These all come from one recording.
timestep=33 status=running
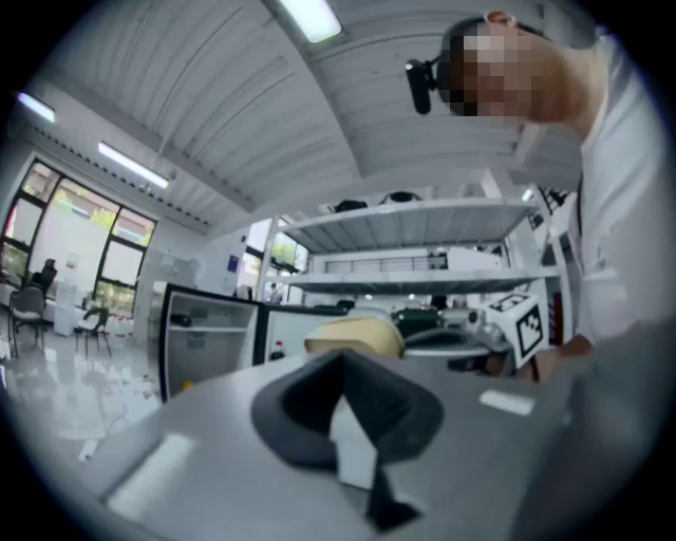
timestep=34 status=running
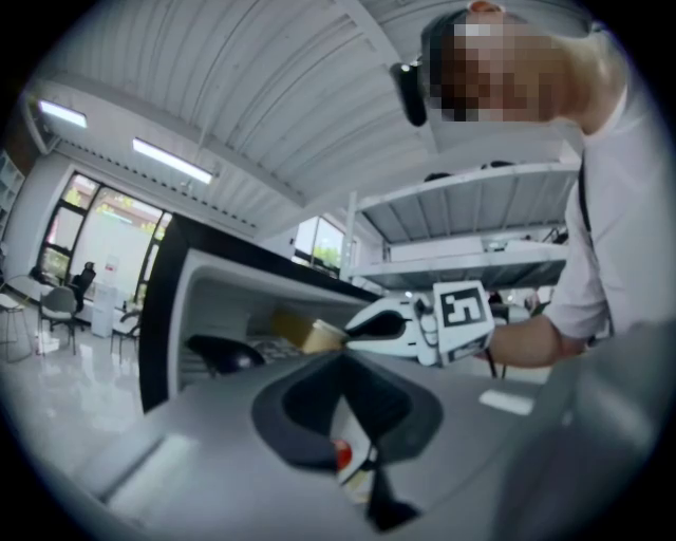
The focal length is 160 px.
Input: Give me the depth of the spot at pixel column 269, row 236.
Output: approx. 3.31 m
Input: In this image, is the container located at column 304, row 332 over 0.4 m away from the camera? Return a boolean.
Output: false
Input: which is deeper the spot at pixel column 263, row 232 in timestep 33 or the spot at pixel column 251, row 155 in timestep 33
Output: the spot at pixel column 263, row 232 in timestep 33
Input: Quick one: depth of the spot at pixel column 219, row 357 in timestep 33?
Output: approx. 0.64 m
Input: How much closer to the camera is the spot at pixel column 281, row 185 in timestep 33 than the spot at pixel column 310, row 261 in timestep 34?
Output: 2.60 m
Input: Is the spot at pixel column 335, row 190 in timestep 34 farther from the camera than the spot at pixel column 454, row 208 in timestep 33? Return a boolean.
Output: true
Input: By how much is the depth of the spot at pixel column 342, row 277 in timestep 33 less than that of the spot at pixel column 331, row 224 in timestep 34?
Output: 4.23 m
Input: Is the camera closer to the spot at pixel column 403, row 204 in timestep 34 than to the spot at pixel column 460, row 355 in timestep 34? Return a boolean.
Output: false
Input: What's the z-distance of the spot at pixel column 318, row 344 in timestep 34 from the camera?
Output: approx. 0.20 m
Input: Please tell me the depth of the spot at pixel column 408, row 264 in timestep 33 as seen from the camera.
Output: approx. 5.41 m
